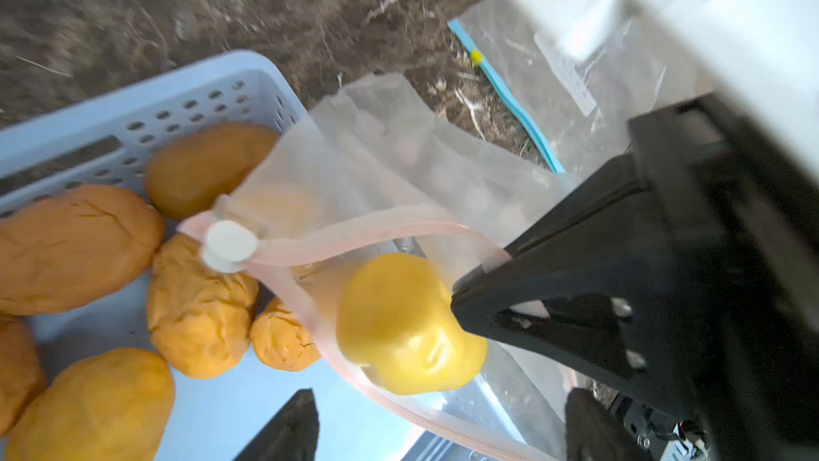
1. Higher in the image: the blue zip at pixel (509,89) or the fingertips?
The blue zip at pixel (509,89)
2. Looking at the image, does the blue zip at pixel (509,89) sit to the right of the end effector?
Yes
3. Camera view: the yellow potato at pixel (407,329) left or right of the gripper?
Left
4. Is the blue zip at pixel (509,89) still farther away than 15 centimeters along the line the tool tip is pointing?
Yes
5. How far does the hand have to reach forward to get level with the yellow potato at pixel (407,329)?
About 2 inches
